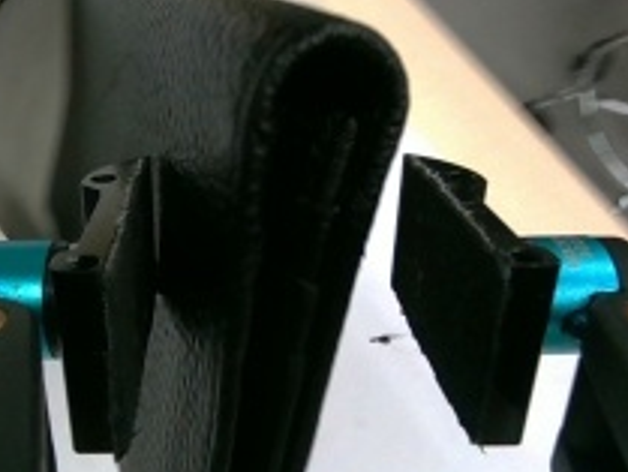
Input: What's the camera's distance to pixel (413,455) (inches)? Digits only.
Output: 11.4
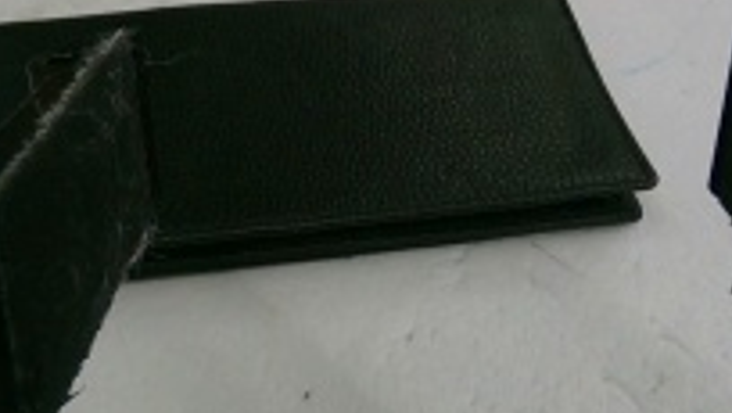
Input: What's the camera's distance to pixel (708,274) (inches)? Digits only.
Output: 7.9
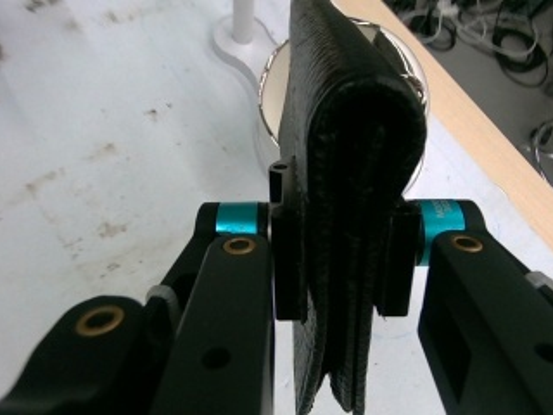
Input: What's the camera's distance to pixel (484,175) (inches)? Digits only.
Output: 14.7
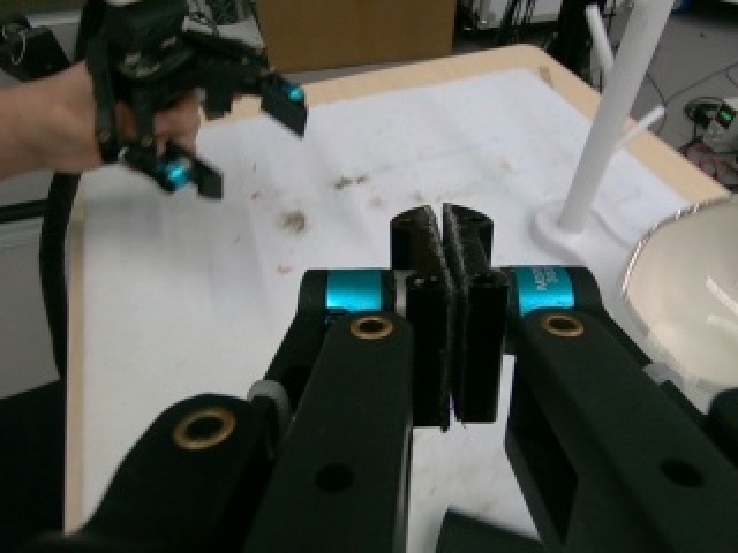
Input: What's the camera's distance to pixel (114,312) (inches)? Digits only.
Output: 14.7
